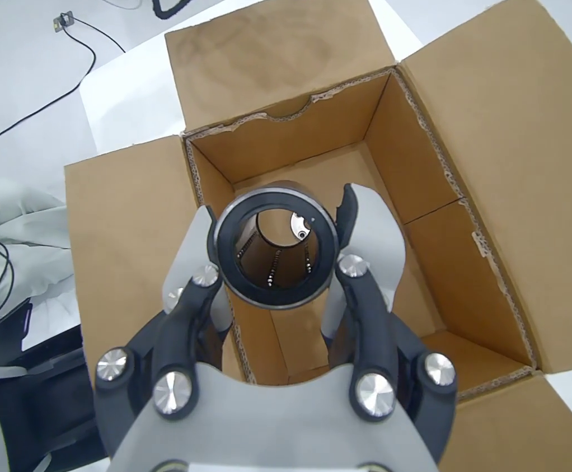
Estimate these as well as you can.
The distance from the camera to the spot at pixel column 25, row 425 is 53.6 centimetres.
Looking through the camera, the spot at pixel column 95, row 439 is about 62.3 centimetres away.
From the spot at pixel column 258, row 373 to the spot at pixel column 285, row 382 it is 12.1 centimetres.
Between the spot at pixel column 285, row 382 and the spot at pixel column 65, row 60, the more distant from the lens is the spot at pixel column 65, row 60.
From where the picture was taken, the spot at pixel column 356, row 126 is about 34.5 centimetres away.
